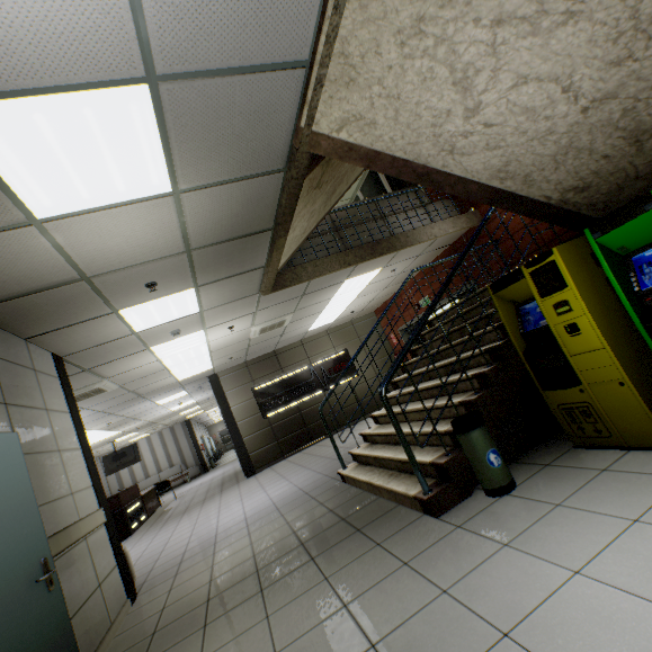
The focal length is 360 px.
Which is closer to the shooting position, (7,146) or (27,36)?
(27,36)

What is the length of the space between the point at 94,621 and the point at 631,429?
491 centimetres

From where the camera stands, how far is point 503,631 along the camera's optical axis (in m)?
1.67

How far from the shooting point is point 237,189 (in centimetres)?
324

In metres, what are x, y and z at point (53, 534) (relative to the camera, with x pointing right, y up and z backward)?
(-2.41, -1.84, -3.17)

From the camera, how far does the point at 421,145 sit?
2824 millimetres

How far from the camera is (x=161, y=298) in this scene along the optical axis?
15.3 feet

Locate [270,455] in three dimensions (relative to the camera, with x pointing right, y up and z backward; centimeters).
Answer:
(-169, -395, -1099)

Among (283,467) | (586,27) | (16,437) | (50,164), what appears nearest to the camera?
(586,27)

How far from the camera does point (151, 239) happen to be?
3381 mm

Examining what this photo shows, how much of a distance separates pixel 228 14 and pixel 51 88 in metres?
0.99

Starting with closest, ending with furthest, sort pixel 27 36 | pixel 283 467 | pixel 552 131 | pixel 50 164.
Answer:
pixel 27 36
pixel 50 164
pixel 552 131
pixel 283 467

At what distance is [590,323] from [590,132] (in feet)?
4.41

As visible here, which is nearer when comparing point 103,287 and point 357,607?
point 357,607

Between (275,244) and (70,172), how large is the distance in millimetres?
2330

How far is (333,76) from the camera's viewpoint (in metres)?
2.38

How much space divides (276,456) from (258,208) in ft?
29.6

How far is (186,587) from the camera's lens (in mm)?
4047

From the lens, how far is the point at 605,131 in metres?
2.52

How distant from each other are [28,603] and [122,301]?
9.51 feet

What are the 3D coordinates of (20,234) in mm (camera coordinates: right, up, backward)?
(-2256, 676, -2644)

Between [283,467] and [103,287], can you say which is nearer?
[103,287]

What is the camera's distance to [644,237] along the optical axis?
2293 millimetres
